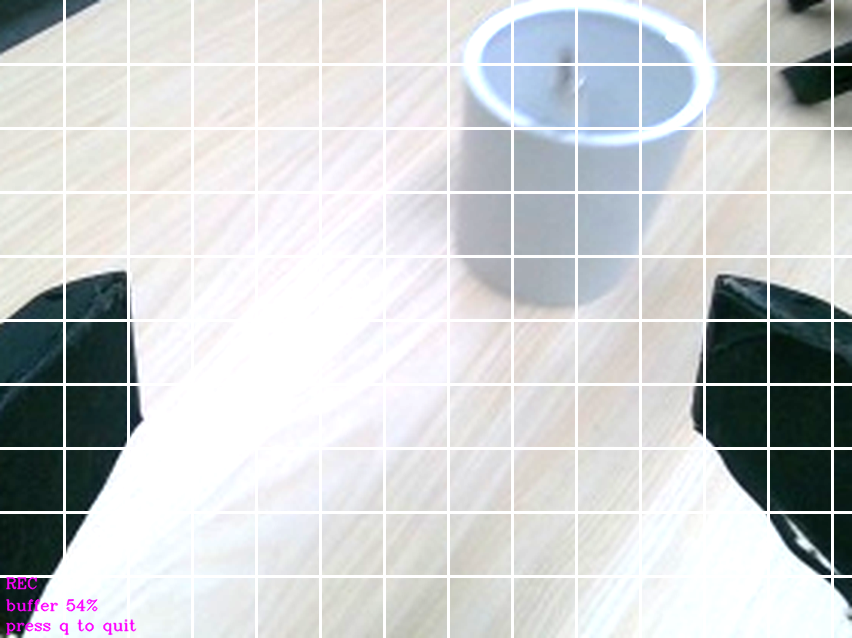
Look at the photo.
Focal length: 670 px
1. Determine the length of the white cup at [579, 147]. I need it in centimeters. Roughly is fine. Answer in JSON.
{"answer_cm": 13}
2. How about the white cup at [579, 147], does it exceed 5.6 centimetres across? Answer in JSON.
{"answer": true}
